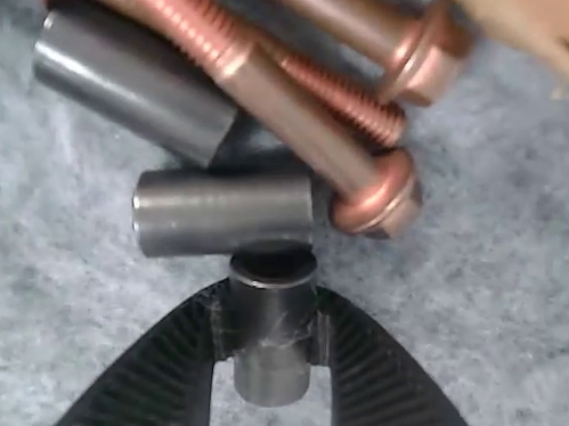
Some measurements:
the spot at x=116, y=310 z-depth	5.1 inches
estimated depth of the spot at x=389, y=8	3.6 inches
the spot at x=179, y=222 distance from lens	4.1 inches
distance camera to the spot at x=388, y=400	3.6 inches
